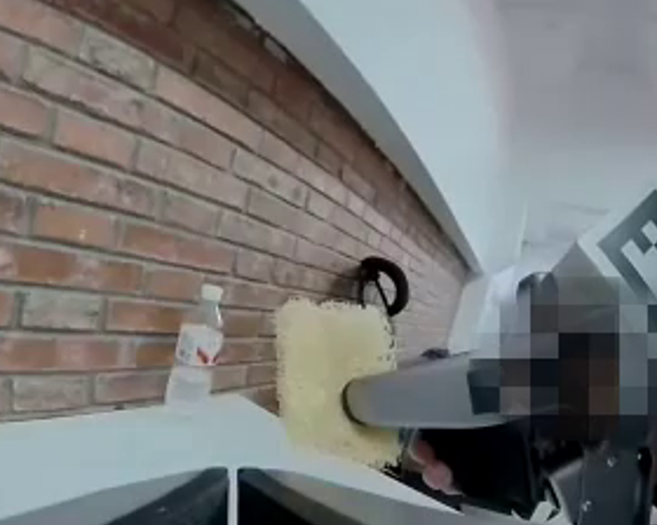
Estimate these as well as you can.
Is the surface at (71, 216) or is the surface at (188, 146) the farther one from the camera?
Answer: the surface at (188, 146)
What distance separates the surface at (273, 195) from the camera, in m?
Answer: 0.717 m
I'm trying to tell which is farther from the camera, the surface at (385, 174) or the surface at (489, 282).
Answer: the surface at (489, 282)
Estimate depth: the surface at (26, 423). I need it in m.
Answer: 0.326 m
